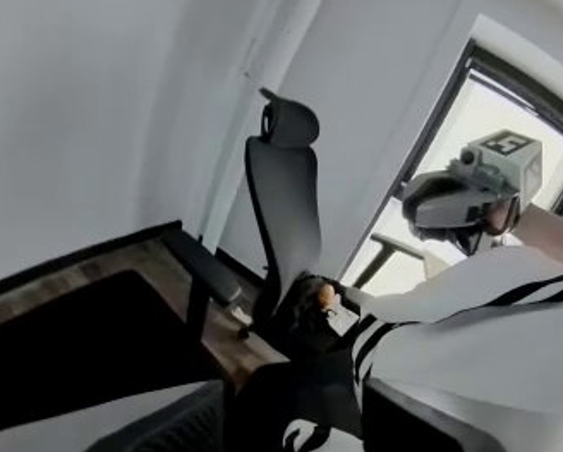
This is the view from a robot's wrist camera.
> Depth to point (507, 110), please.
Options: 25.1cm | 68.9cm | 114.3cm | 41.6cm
114.3cm
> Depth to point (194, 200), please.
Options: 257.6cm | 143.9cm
143.9cm
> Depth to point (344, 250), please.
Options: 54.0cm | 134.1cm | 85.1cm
134.1cm
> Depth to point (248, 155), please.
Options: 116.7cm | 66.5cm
66.5cm
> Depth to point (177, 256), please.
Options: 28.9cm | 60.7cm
60.7cm
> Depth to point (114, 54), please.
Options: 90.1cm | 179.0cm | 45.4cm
90.1cm
